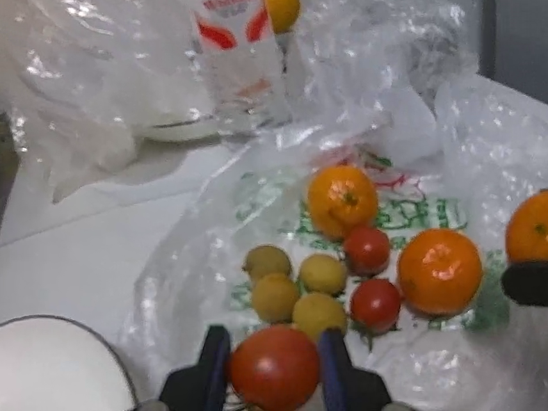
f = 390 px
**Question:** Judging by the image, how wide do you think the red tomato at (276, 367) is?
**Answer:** 27 millimetres

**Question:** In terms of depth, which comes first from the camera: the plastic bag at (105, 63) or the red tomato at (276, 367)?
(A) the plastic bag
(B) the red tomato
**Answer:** (B)

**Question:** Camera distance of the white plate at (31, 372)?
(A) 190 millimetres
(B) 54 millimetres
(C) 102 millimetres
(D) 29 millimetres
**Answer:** (A)

